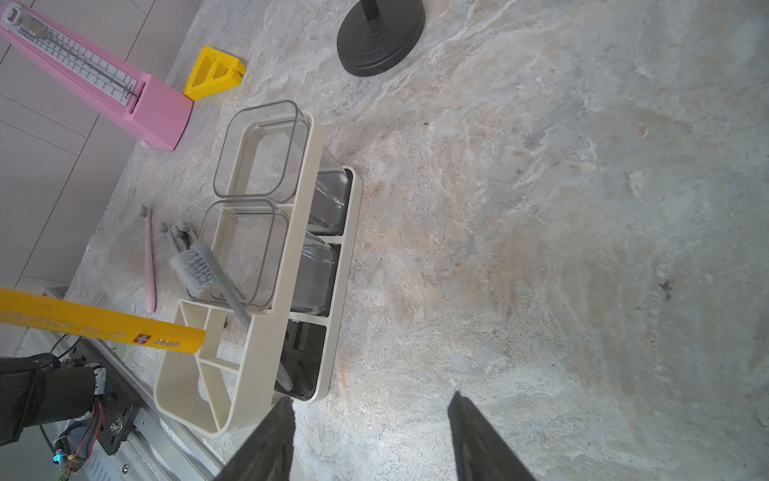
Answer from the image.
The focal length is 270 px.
Operator: How far is the cream-white toothbrush holder @ (291, 232) from the tool's pointing line, up or down, in the wrist camera image?
Robot: You need 1.1cm up.
Operator: Determine whether the gripper is lined up with the grey toothbrush @ (217, 274) to a tolerance of 3.9cm. Return a boolean.
Robot: False
Operator: Should the end effector go left or right so it's aligned with the cream-white toothbrush holder @ (291, 232)?
Robot: Left, I think.
Operator: Ignoring left-right and up-down, how far ahead of the fingers along the gripper's axis is the grey toothbrush @ (217, 274)?
Robot: Roughly 8.2cm ahead of the tips.
